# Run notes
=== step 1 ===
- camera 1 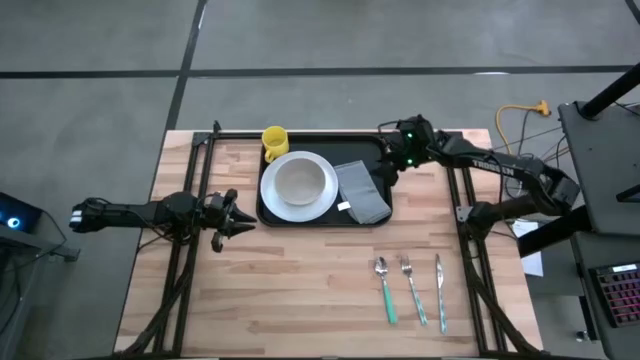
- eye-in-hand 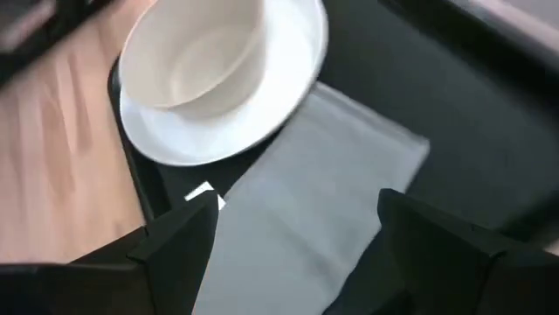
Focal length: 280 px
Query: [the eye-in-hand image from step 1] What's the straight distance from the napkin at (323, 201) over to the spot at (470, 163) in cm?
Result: My estimate is 11.9 centimeters.
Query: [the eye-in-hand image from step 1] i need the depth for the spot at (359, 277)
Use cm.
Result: 22.2 centimeters.
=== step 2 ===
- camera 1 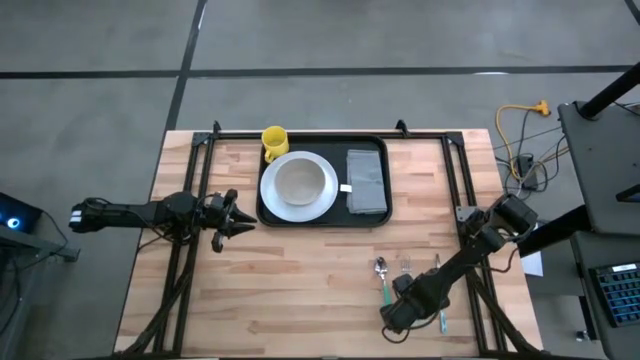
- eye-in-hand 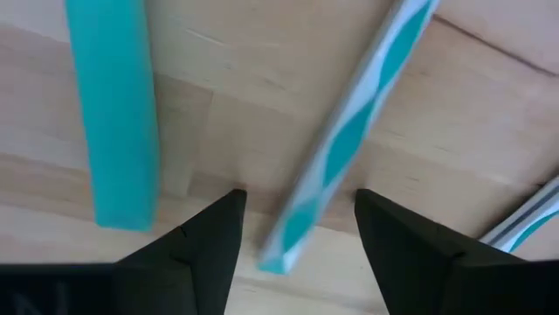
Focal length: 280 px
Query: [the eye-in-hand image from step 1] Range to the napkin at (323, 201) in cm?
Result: Estimated at 25.1 centimeters.
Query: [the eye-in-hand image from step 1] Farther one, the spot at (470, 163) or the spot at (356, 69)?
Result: The farther one is the spot at (356, 69).
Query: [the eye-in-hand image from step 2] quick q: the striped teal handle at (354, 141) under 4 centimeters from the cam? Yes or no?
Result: no
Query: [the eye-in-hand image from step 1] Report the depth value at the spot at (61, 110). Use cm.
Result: 44.4 centimeters.
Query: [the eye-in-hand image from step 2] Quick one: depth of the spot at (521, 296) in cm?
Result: Its depth is about 4.4 centimeters.
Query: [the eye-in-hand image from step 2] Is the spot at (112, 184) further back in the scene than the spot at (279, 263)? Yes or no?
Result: no
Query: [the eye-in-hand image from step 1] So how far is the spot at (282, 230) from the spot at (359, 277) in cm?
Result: 7.4 centimeters
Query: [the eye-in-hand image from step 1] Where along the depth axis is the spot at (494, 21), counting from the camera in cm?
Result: Close to 24.6 centimeters.
